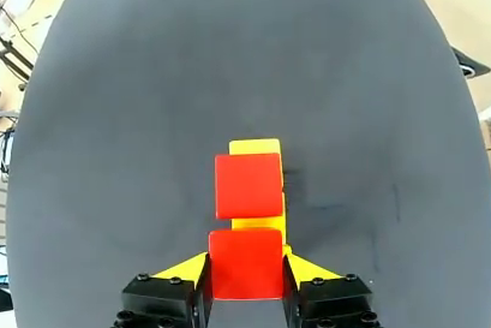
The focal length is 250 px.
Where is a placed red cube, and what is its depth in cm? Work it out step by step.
Position in the image: (250, 186)
Edge pixels: (215, 186), (282, 186)
Size in pixels = 282 - 215 = 67 px
Real size ≈ 3.0 cm
Distance = focal length * real size / size in pixels = 250 * 3.0 / 67 = 11.2 cm
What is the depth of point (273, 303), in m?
0.207
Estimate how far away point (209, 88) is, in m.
0.260
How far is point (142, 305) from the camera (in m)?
0.074
